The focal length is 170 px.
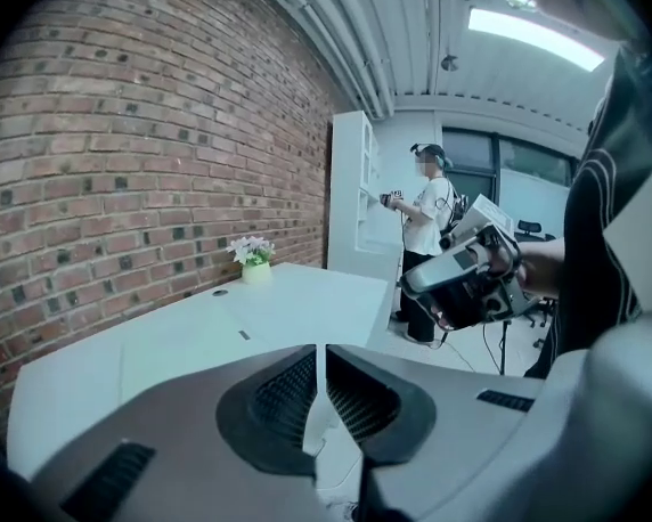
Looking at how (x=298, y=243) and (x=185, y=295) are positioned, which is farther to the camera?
(x=298, y=243)

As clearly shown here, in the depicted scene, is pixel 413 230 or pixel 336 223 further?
pixel 336 223

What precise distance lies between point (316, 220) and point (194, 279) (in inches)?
38.47

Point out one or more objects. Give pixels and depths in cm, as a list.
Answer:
- counter (308, 299): 58.2 cm
- white cabinet (359, 197): 128.4 cm
- small dark label (244, 335): 38.3 cm
- flower pot (251, 259): 62.7 cm
- folder (188, 349): 29.7 cm

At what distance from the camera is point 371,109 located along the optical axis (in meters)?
1.800

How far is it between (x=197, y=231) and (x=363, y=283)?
27.36 inches

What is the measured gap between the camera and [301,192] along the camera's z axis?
1104 millimetres

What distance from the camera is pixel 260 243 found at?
67.8 centimetres

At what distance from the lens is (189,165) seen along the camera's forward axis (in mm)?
465

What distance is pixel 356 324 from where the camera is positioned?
45.4cm

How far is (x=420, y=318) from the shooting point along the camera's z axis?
1186 mm

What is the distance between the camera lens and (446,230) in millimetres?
1035

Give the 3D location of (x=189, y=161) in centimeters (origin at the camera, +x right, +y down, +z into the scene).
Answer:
(-47.9, -34.9, 45.9)

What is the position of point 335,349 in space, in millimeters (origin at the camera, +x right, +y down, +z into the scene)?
(6, 55, 100)

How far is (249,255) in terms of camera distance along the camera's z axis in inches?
24.18

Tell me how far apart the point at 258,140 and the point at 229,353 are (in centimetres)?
88.6

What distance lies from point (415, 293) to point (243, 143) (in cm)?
86.8

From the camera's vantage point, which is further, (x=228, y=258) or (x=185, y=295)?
(x=228, y=258)
